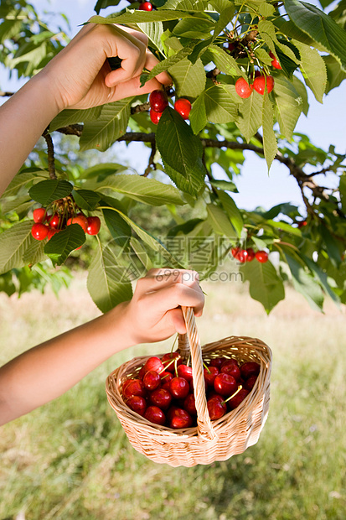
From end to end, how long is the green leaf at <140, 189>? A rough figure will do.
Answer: Roughly 0.11m at its longest.
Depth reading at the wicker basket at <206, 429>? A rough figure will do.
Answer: Estimated at 0.63m.
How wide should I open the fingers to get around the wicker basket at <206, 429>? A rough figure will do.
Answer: Maybe 0.17m.
